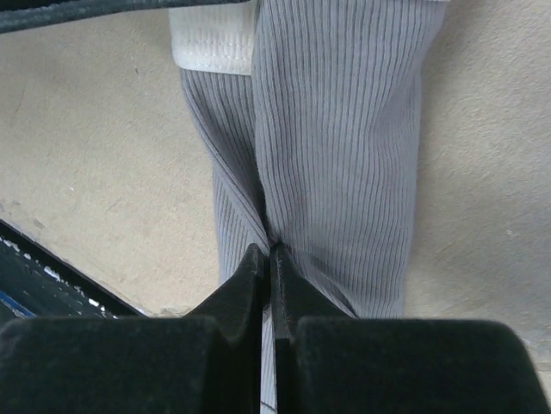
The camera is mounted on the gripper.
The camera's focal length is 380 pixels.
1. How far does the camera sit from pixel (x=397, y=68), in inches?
Approx. 4.3 inches
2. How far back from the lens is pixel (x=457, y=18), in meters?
Approx. 0.113 meters
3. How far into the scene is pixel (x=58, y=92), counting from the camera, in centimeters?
Approx. 18.4 centimeters
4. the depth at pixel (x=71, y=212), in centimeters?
Approx. 22.0 centimeters
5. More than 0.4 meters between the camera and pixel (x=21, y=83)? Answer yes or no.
No
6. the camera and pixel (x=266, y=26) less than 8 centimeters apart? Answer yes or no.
No
